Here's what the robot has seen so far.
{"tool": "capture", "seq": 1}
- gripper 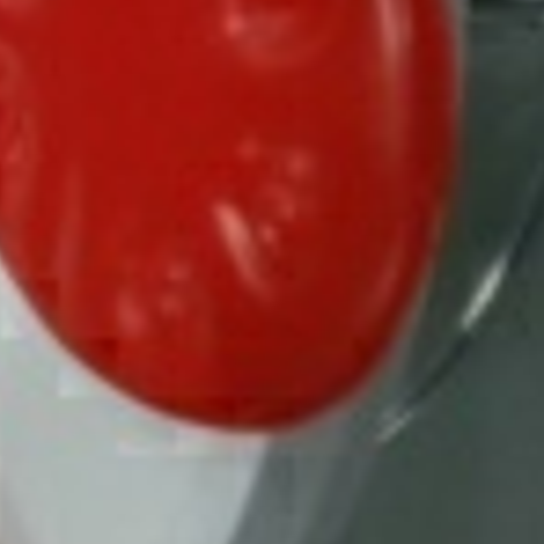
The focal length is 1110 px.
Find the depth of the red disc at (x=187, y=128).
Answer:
97 millimetres
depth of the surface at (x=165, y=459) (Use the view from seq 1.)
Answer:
126 millimetres
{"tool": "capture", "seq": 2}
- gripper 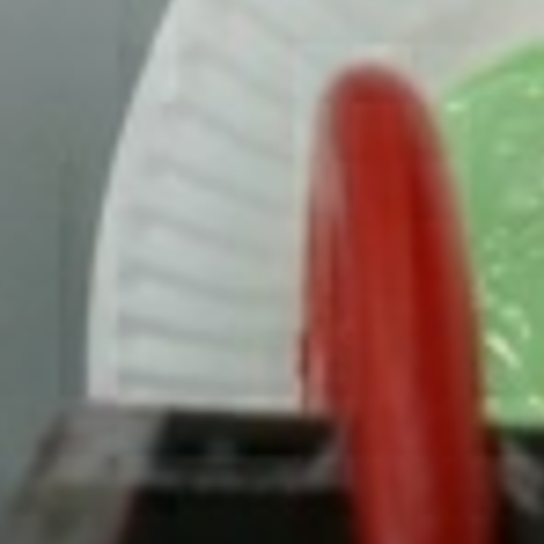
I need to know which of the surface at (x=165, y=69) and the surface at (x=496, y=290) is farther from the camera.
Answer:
the surface at (x=165, y=69)
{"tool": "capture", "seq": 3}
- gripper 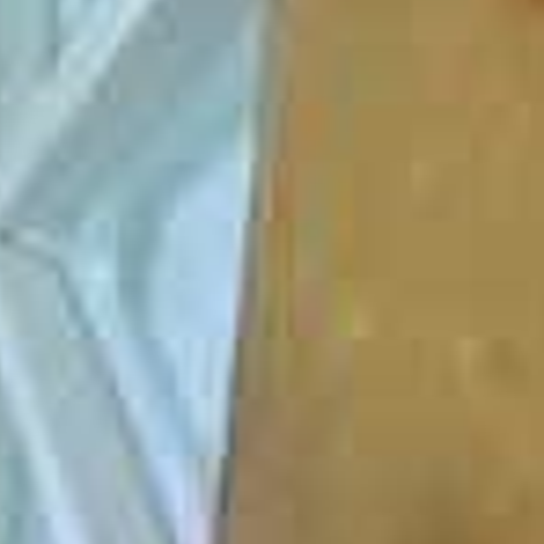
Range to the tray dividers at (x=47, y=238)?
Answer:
172 millimetres
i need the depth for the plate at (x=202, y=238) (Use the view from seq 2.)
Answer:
175 millimetres
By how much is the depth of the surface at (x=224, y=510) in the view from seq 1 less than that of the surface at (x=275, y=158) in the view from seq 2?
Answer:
55 millimetres
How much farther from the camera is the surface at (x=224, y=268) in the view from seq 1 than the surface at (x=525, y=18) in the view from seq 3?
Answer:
31 millimetres
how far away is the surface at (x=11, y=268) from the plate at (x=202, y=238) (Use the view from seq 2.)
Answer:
69 millimetres
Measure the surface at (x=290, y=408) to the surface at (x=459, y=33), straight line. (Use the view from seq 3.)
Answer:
39 millimetres
